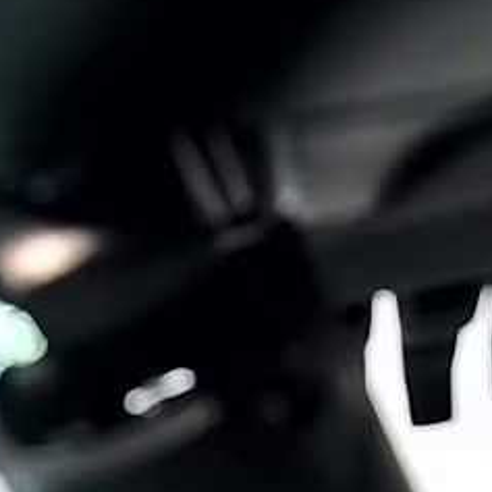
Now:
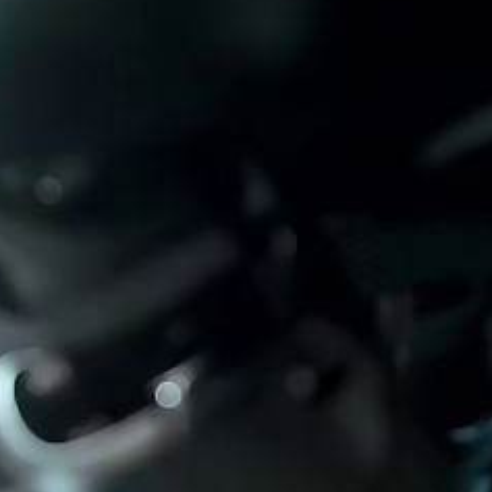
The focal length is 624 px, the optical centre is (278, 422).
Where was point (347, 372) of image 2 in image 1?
moved
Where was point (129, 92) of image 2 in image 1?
on the gripper
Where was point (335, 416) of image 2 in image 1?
moved
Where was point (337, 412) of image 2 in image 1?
moved
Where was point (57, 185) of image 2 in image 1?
on the gripper
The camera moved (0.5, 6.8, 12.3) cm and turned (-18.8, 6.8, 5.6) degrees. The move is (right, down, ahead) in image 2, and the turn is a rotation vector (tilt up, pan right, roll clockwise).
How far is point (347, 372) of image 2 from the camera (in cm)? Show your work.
Same point in image 1: it moved, so can't triangulate
Estimated depth ≈ 7.0 cm
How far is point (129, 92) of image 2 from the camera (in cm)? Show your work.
Same point in image 1: it moves with the camera, so can't triangulate
Estimated depth ≈ 6.2 cm
